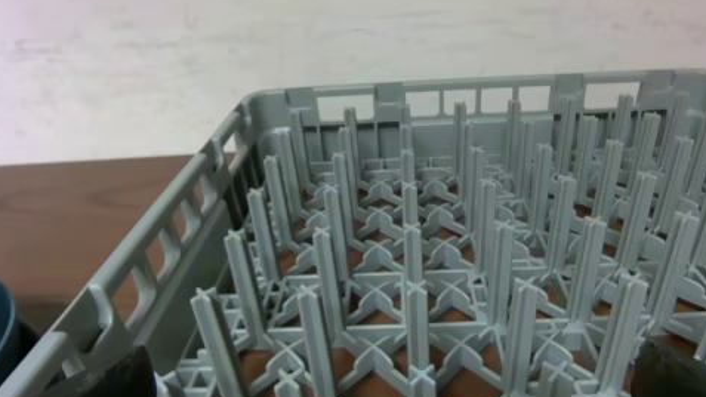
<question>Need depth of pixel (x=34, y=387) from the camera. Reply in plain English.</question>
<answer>Pixel (x=34, y=387) sits 20.0cm from the camera.</answer>
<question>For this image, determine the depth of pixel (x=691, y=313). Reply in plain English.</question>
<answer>Pixel (x=691, y=313) appears at a camera distance of 30.1cm.</answer>
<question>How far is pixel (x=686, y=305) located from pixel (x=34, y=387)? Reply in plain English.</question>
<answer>The 3D distance between pixel (x=686, y=305) and pixel (x=34, y=387) comes to 38.0cm.</answer>
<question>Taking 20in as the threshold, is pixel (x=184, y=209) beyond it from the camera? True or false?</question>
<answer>false</answer>
